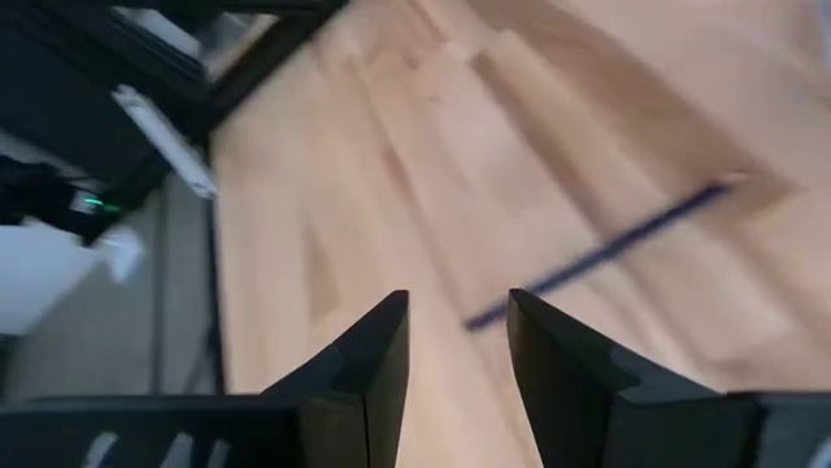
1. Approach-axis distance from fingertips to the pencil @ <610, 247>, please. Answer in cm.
12.4 cm.
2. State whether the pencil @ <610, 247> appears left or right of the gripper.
Right.
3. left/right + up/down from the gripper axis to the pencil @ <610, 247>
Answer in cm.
Right by 9.5 cm / down by 3.5 cm.
